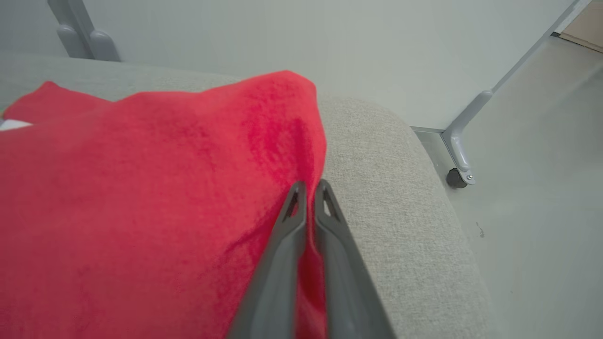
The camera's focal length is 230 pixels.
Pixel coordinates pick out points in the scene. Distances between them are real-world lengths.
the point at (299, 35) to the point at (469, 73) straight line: 45.8 cm.
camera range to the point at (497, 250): 62.3 cm.
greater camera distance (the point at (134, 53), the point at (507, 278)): The point at (507, 278).
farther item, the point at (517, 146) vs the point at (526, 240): The point at (517, 146).
